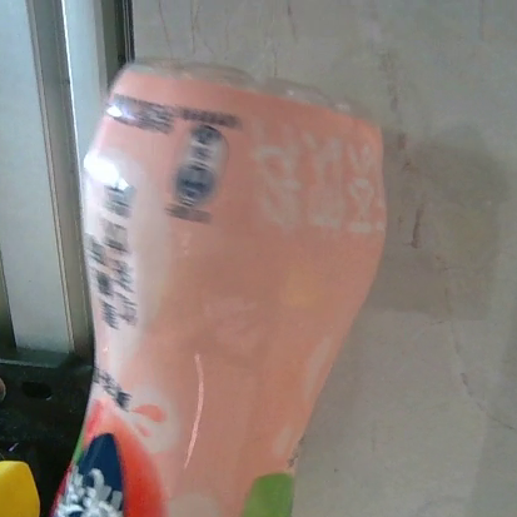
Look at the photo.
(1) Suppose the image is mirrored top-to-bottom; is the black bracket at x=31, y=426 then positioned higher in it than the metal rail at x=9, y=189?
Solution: yes
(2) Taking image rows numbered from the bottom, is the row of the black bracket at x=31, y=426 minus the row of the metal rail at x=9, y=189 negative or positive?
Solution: negative
